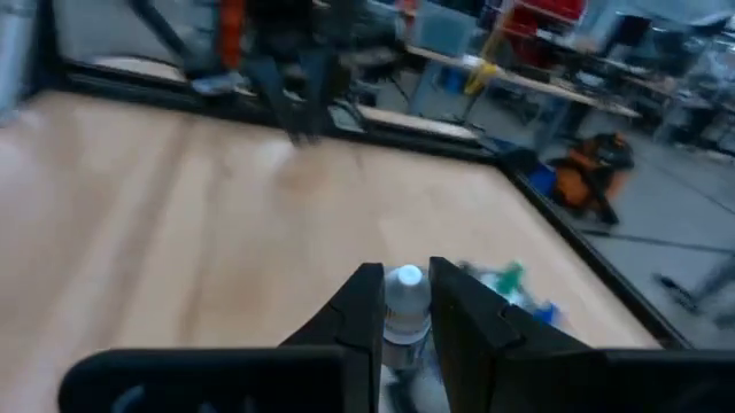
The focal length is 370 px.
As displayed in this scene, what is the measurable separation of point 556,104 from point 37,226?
10.786 ft

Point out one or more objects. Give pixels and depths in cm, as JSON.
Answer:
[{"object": "white-capped food coloring bottle", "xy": [404, 301], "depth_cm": 9.5}]

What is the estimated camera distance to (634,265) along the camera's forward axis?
2.37m

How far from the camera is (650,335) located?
43.0 centimetres

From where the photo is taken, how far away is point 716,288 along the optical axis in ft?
7.38

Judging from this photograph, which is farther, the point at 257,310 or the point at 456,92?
the point at 456,92

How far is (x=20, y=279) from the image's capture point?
266 mm

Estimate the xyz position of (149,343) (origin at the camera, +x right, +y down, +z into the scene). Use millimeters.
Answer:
(-152, 94, 256)

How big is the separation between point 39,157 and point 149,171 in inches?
3.92

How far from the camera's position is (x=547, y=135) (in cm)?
302.6

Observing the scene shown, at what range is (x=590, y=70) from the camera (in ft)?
12.19

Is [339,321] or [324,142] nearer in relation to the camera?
[339,321]

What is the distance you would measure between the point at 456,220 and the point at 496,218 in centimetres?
8.1

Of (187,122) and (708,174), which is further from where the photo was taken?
(708,174)

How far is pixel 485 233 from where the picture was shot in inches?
20.04

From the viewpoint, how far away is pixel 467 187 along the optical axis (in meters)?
0.61

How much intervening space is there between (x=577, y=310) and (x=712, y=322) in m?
2.42

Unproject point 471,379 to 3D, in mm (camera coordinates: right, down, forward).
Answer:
(20, 33, 71)
